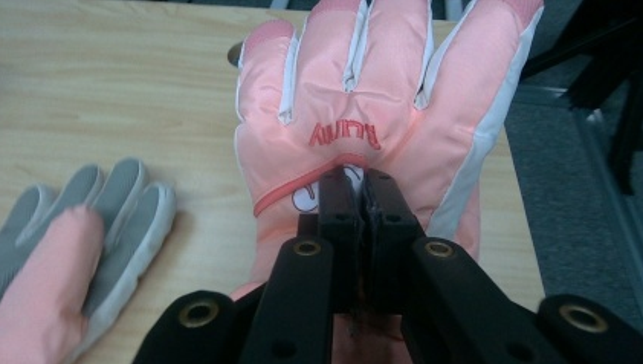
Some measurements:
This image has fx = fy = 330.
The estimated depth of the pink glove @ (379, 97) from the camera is 12.6 cm.
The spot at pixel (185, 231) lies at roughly 24.3 cm from the camera.
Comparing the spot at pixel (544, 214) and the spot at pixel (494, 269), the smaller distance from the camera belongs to the spot at pixel (494, 269).
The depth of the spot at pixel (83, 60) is 34.2 cm.
